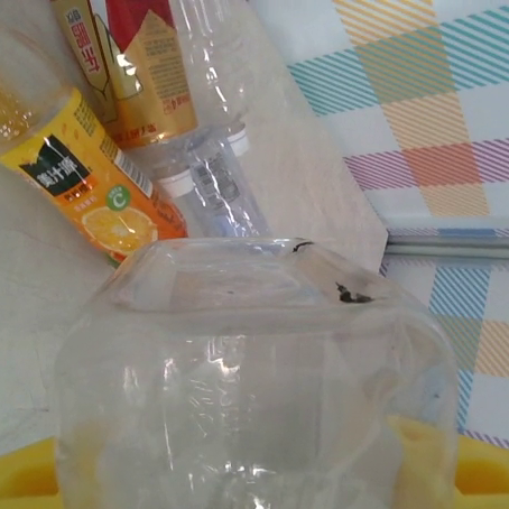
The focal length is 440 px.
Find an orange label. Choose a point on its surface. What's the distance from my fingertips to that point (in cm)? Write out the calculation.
Where the fingertips would meet: pixel (255, 437), depth ≈ 9.3 cm
Orange label: pixel (72, 162), depth ≈ 25.1 cm
Forward = object depth − fingertip depth = 25.1 − 9.3 = 15.8 cm
Right of the fingertips ≈ -10.4 cm
Down from the fingertips ≈ -9.7 cm
Straight-line distance = √(forward² + right² + down²) = √(15.8² + (-10.4)² + (-9.7)²) = 21.3 cm
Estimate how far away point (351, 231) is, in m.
0.67
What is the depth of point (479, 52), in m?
0.43
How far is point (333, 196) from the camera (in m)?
0.62
